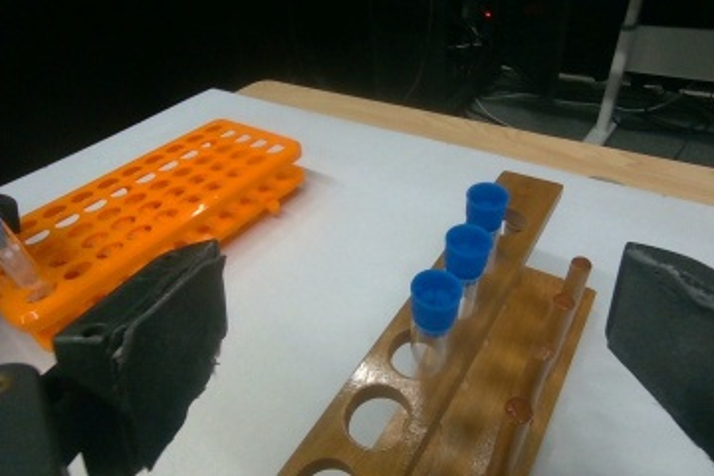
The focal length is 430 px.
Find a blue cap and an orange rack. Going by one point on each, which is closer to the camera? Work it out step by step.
Blue cap: at (435, 284), depth: about 14.0 cm
Orange rack: at (201, 185), depth: about 34.6 cm
Depths: 14.0 < 34.6
Closer: blue cap
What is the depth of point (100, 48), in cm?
108.9
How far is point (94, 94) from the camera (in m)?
1.102
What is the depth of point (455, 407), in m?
0.220
